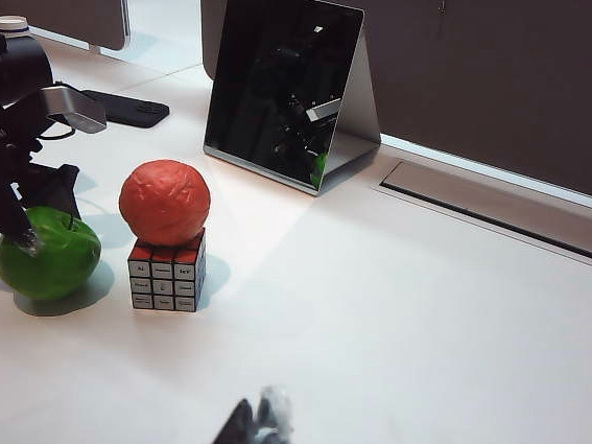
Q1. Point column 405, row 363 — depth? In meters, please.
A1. 0.415 meters

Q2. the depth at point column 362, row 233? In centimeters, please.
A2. 57.3 centimeters

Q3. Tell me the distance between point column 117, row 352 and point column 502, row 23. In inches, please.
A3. 23.5 inches

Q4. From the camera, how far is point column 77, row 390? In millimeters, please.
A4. 365 millimeters

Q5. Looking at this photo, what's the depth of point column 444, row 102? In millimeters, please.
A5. 708 millimeters

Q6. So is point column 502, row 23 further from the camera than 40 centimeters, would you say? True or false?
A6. true

